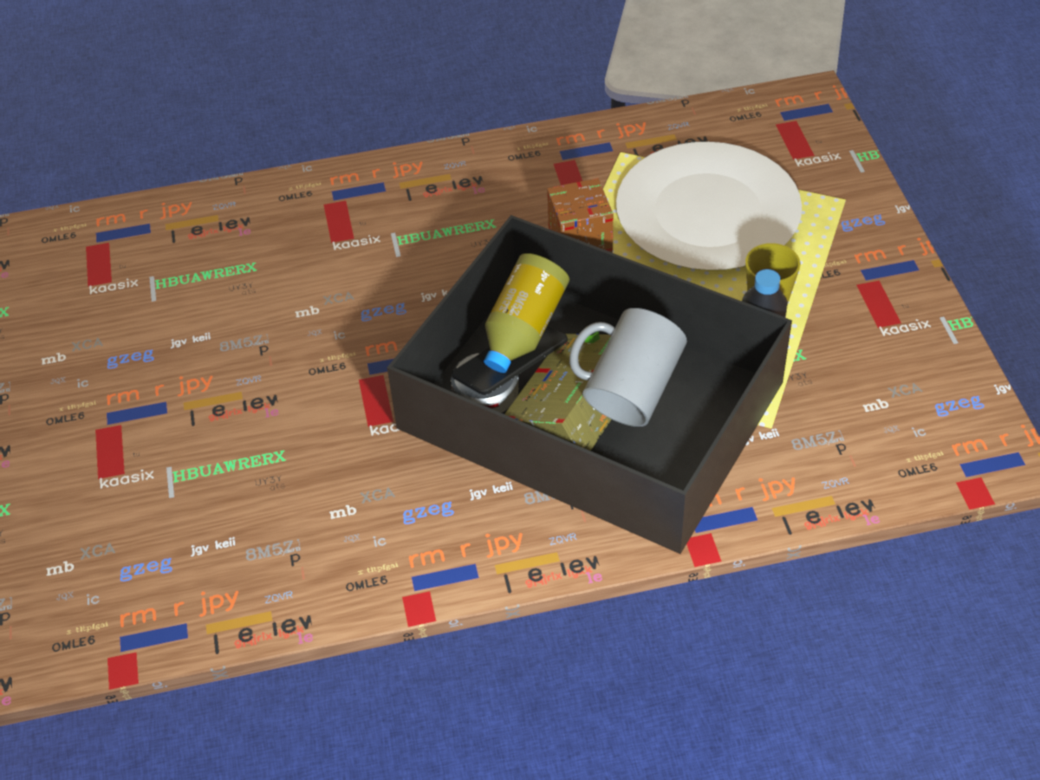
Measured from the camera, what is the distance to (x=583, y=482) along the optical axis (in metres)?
1.802

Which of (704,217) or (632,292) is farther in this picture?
(704,217)

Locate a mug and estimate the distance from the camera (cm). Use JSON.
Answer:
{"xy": [631, 365], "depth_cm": 178.7}

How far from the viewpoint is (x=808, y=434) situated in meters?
1.914

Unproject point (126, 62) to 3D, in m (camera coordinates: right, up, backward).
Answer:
(-0.977, 0.813, -3.794)

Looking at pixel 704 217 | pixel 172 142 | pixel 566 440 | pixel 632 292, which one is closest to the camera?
pixel 566 440

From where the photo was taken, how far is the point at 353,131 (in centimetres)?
359.7

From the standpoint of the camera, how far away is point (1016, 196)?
3374 mm

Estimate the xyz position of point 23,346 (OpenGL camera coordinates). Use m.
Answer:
(-0.670, 0.059, -2.059)

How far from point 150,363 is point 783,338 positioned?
2.725 feet

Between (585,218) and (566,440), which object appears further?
(585,218)

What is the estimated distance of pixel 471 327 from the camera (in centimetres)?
202.1

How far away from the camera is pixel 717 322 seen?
1.943m

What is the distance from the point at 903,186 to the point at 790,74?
0.582 m

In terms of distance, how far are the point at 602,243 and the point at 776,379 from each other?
30.1cm

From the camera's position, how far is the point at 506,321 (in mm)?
1867

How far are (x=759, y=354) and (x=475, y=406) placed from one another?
0.389 meters

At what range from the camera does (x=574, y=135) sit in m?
2.291
